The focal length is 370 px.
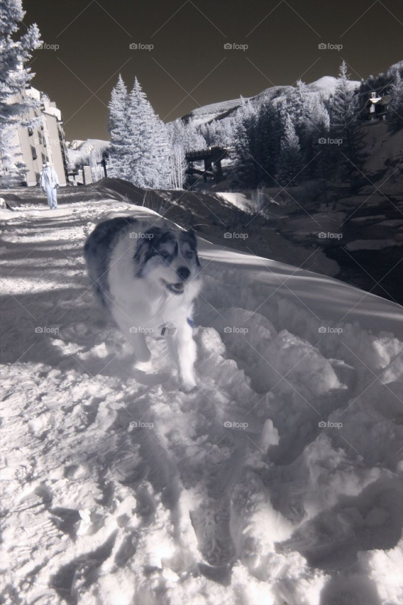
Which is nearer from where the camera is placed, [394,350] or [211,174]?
[394,350]

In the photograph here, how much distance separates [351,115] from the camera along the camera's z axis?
92.5 ft

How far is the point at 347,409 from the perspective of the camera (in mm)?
2729

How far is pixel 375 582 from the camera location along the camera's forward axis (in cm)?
162

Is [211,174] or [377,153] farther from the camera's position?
[211,174]

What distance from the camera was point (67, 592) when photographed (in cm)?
173

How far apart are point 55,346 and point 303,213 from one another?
26.5 metres

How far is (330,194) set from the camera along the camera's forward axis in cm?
2783

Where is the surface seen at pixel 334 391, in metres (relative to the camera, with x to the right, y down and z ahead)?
(1.10, 0.73, 3.04)

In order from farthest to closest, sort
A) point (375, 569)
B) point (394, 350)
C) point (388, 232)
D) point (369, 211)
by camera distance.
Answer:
point (369, 211) > point (388, 232) > point (394, 350) > point (375, 569)

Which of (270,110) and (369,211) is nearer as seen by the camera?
(369,211)

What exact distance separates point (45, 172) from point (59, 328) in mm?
12881

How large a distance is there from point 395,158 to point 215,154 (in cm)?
1650

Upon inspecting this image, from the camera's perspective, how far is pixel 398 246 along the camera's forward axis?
61.8 feet

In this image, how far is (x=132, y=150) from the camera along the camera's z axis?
37.3m

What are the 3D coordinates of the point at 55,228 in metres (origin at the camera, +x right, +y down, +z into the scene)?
(-4.44, -2.25, 11.21)

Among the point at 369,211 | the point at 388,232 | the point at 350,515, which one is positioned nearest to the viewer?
the point at 350,515

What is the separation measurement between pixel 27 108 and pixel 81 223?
406 inches

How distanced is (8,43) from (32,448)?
20.5m

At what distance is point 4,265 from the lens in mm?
7902

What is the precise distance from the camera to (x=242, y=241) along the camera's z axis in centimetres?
1945

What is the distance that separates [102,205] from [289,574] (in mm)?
15132

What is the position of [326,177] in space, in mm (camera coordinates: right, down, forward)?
(9738, -9757, 28766)
